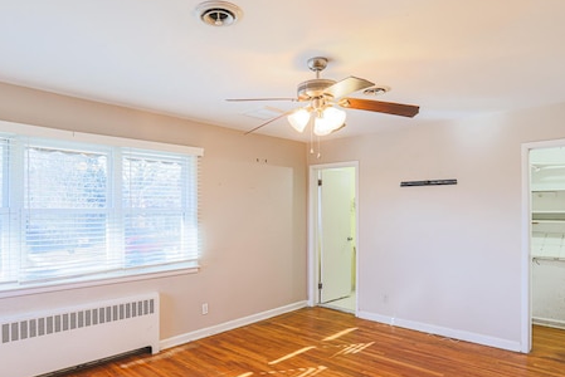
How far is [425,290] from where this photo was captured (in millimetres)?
4490

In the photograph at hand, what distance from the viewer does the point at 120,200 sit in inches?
139

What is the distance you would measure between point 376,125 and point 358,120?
0.38 m

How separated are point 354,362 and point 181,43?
3.08 m

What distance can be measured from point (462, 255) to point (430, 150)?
125 centimetres

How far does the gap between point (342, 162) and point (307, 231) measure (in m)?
1.15

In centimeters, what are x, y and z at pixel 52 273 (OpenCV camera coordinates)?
(-196, 72, 304)

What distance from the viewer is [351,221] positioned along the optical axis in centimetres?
632

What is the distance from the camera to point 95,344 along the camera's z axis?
3187 mm

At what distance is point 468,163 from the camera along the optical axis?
4.25 m

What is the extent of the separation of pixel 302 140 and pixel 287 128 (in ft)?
2.71

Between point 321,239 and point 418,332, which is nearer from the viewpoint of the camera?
point 418,332

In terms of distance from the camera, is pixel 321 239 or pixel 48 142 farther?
pixel 321 239

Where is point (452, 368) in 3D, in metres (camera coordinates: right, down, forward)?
(1.53, 1.64, 3.42)

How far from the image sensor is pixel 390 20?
6.93 feet

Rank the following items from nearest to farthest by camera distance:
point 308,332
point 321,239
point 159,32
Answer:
point 159,32
point 308,332
point 321,239

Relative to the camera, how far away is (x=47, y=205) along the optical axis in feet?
9.98

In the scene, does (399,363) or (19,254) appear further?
(399,363)

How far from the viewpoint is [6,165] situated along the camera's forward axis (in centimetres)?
286

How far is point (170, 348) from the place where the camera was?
376 centimetres

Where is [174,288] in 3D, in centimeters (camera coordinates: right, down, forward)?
(-116, 107, 389)

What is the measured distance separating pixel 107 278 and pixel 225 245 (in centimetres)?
145

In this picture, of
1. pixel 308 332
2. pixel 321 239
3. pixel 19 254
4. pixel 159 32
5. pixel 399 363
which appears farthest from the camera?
pixel 321 239
